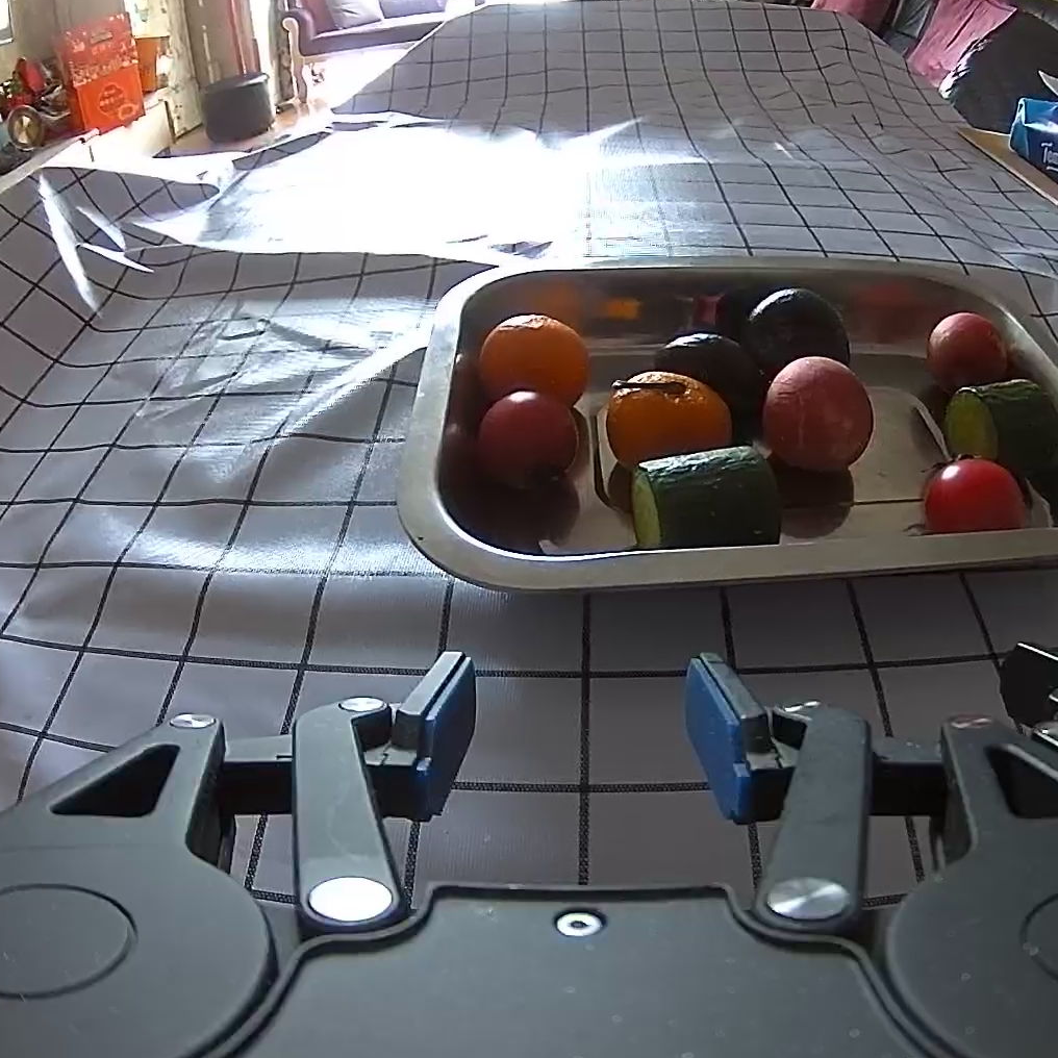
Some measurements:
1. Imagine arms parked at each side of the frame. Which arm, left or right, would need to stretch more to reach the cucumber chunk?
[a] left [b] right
a
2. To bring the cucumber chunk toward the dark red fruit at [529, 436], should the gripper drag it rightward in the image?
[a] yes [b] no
b
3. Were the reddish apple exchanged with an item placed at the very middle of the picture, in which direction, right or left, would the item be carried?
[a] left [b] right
b
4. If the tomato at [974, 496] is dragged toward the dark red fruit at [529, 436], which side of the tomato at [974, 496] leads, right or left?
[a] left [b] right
a
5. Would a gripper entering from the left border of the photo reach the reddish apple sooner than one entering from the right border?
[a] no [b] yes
a
